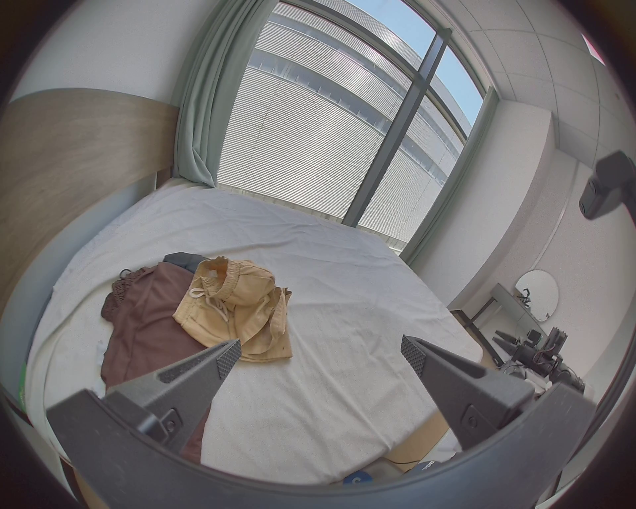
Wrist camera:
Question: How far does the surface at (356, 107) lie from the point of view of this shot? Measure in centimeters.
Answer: Roughly 112.0 centimeters.

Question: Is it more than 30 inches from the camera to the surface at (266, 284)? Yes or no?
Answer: No.

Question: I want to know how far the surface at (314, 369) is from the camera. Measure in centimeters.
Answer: Roughly 39.1 centimeters.

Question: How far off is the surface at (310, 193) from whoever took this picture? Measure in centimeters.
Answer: Roughly 144.7 centimeters.

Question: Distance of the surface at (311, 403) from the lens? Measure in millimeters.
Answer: Roughly 313 millimeters.

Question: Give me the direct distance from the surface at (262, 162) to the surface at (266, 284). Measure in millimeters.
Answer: Roughly 1108 millimeters.

